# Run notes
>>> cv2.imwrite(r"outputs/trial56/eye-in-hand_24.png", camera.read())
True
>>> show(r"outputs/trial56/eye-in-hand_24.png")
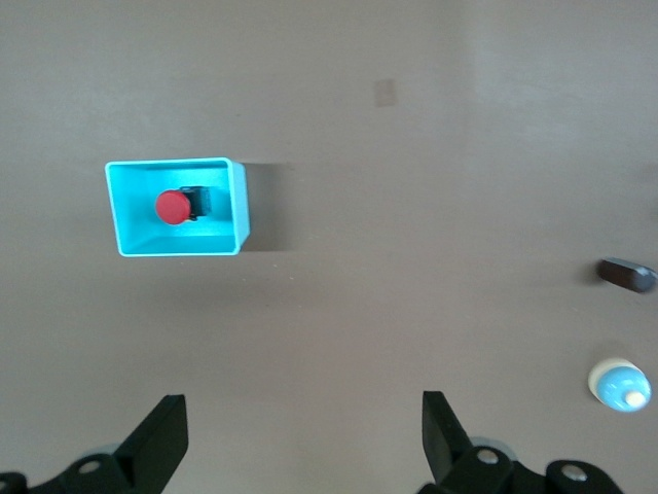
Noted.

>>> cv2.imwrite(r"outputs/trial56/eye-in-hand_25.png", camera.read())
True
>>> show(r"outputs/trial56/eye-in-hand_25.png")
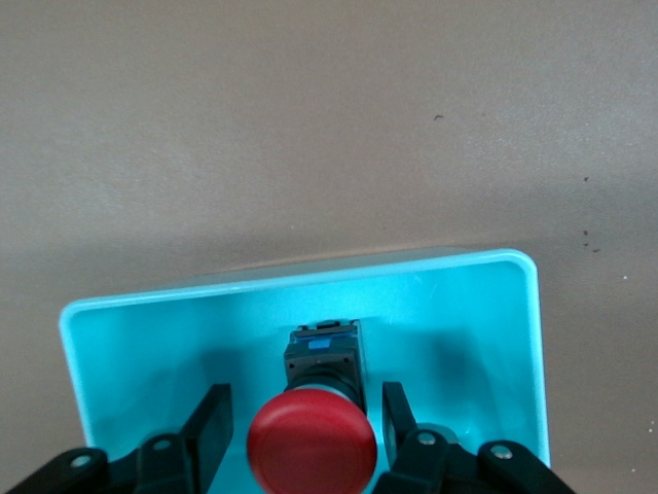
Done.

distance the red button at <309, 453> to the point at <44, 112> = 19.4cm
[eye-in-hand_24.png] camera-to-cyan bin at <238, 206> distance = 45.8cm
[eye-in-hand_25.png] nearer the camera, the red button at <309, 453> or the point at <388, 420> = The red button at <309, 453>
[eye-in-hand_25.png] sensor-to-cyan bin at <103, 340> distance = 13.5cm
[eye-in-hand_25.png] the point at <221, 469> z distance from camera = 19.2cm
